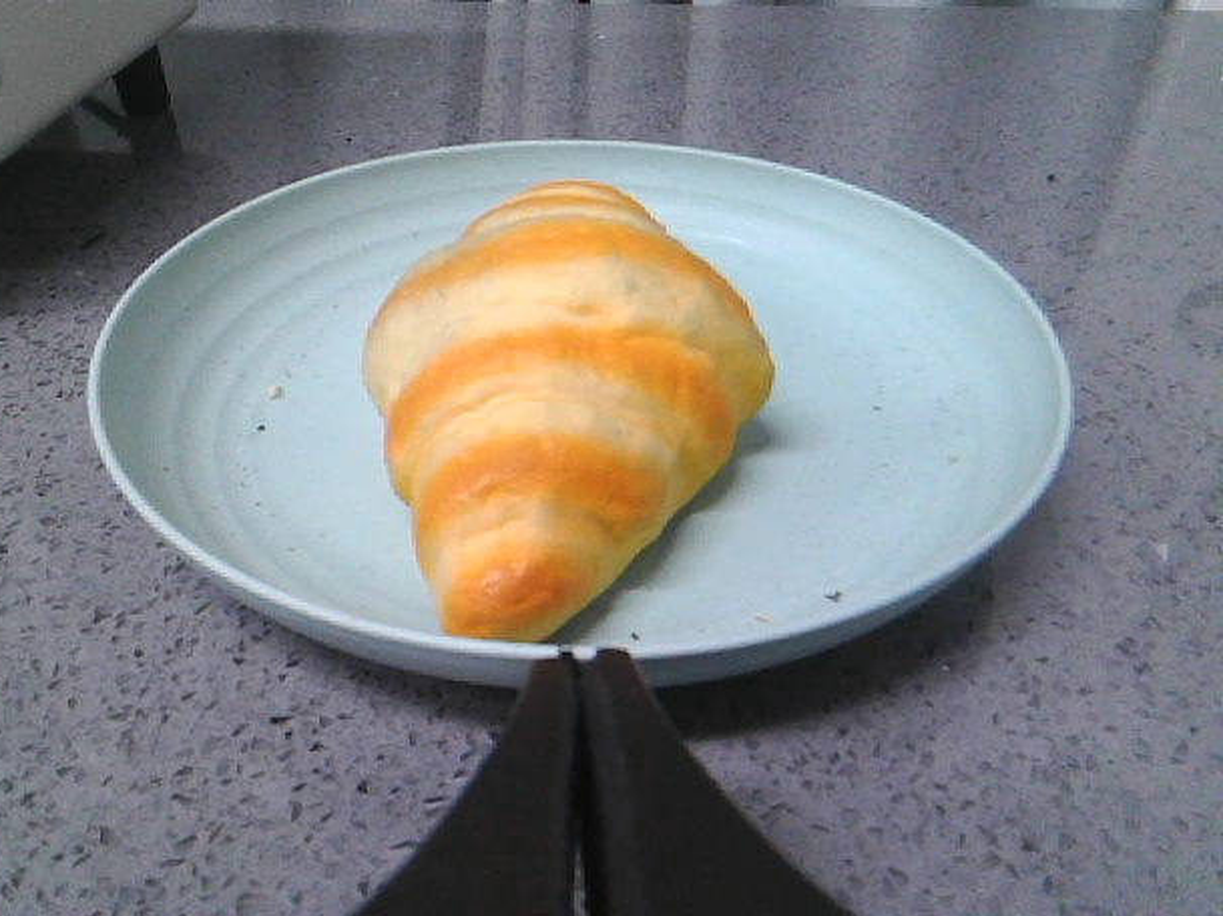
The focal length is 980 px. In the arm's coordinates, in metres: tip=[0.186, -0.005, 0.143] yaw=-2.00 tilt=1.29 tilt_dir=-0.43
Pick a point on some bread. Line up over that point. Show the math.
Bread: pixel (563, 392)
Going straight down, the gripper lands at: (597, 901)
Error right in the image: about -0.003 m
Error up in the image: about 0.072 m
Image right, in the arm's axes = (cos(yaw), sin(yaw)) = (cos(-2.00), sin(-2.00)) = (-0.416, -0.909)
Image up, in the arm's axes = (-sin(yaw), cos(yaw)) = (0.909, -0.416)
Move = error right * image right + error up * image up = -0.003 * (-0.416, -0.909) + 0.072 * (0.909, -0.416) = (0.067, -0.027) m
New position = tip + move = (0.186, -0.005) + (0.067, -0.027) = (0.253, -0.032) m
Length of the move = sqrt(0.067^2 + (-0.027)^2) = 0.072 m
Lined up before moving (within 0.02 m)? 0.072 >= 0.02, so no
